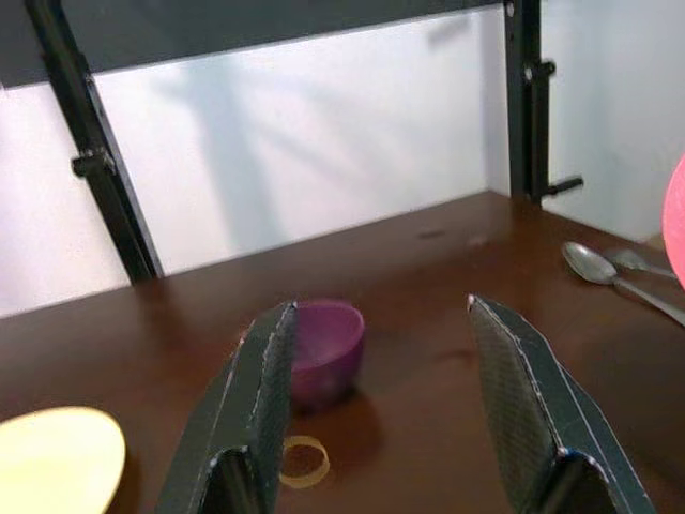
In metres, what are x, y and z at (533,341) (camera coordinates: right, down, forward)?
(0.037, 0.017, 0.083)

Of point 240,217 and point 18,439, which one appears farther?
point 240,217

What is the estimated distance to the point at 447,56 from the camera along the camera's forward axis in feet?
2.897

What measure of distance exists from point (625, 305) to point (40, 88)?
0.834 metres

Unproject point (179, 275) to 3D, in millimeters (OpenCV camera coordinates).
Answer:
(-243, 31, 639)

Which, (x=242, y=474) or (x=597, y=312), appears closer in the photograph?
(x=242, y=474)

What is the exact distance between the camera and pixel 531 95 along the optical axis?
2.568 feet

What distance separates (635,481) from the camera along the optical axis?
6.1cm

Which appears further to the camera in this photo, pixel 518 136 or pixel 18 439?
pixel 518 136

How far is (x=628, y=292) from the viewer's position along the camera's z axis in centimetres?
41.9

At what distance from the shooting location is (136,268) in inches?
29.70

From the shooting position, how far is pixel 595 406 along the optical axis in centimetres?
7.2

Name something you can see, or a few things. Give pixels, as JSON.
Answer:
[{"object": "small tan ring", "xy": [302, 462]}]

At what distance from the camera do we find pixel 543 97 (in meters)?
0.784

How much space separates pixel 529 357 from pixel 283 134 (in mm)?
810

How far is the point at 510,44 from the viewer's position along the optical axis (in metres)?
0.761
